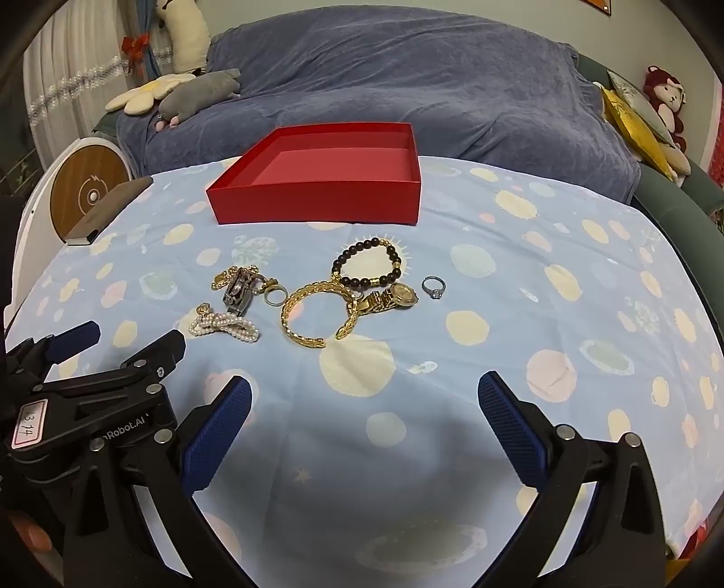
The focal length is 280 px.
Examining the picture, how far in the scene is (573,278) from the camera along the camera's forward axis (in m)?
0.234

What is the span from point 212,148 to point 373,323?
3.319 feet

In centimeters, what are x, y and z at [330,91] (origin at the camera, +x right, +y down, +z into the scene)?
(-12.6, -80.9, 89.3)

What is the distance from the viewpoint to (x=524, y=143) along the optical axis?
0.693 meters

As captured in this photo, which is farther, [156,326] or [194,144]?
[194,144]

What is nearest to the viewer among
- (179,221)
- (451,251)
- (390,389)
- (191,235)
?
(390,389)

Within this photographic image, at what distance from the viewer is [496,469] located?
13.1 cm

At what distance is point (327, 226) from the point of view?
291 mm

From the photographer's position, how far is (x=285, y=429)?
15.5 cm

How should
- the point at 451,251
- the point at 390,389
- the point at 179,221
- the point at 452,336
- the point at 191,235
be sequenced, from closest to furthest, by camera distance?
the point at 390,389 < the point at 452,336 < the point at 451,251 < the point at 191,235 < the point at 179,221

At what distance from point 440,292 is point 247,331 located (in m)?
0.160

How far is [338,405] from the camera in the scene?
0.546 feet

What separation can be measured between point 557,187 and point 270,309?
0.492m

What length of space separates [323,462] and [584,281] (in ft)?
0.989

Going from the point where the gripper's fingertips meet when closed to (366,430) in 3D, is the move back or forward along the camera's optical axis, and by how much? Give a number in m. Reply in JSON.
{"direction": "forward", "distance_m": 0.026}

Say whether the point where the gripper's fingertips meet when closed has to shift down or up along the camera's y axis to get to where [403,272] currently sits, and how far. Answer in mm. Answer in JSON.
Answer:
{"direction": "up", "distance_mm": 55}

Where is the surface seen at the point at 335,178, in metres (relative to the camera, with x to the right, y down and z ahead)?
(-0.037, -0.161, 0.367)

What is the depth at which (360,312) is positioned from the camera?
0.215m

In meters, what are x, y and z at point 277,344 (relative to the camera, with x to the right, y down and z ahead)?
(-0.063, 0.037, 0.197)

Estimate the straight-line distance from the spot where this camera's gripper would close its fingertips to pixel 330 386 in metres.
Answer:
0.056

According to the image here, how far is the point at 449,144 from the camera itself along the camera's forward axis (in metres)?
0.745

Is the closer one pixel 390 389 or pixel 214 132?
pixel 390 389

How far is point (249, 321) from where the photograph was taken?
0.194m

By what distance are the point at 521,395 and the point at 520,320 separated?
0.223 feet

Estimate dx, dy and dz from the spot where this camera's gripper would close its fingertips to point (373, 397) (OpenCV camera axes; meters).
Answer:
(0.006, 0.030, 0.040)

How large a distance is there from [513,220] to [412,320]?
0.205m

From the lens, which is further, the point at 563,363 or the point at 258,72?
the point at 258,72
